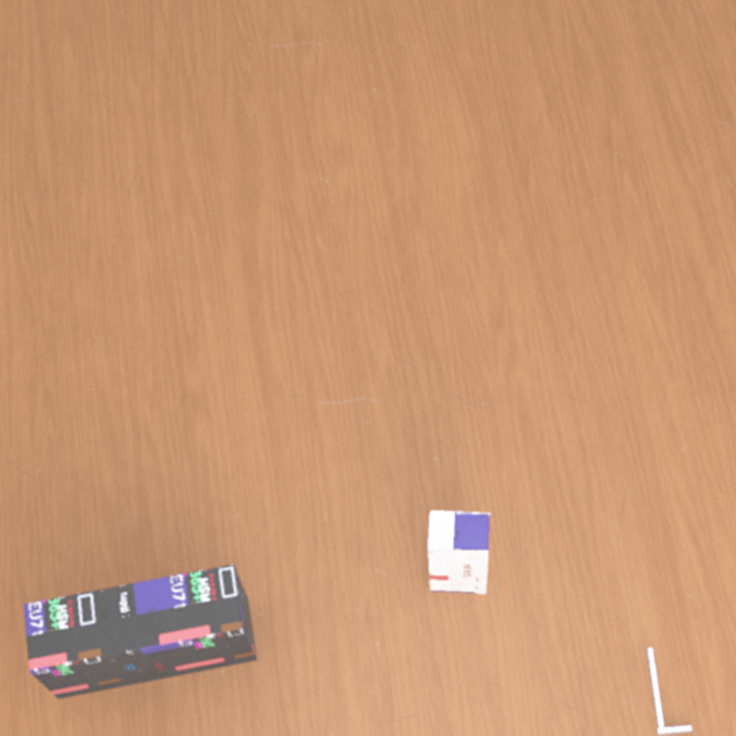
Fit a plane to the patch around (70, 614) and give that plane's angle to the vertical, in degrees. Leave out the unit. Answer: 90
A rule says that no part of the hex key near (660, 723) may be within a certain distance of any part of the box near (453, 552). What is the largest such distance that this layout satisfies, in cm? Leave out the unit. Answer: 11.2
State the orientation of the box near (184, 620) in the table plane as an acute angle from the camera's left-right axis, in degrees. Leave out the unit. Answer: 10
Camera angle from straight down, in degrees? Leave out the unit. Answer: 25
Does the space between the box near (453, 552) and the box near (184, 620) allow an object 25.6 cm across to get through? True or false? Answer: False
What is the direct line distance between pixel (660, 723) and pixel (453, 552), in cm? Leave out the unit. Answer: 18.0
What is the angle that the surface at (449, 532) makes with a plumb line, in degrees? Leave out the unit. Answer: 90
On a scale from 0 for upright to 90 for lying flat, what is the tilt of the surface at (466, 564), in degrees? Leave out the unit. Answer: 0
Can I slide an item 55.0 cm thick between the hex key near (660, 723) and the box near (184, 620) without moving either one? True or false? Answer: False
